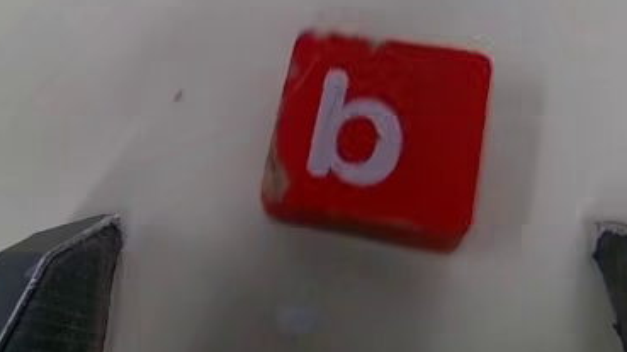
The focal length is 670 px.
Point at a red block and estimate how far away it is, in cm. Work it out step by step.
Pixel: (379, 121)
Edge pixels: (277, 117), (479, 155)
Size in pixels = √((479 - 277)² + (155 - 117)²) = 206 px
Physical size ≈ 3.0 cm
Depth = focal length · physical size / size in pixels = 670 · 3.0 / 206 = 9.8 cm
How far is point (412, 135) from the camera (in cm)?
9.7
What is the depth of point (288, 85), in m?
0.104
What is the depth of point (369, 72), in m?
0.101
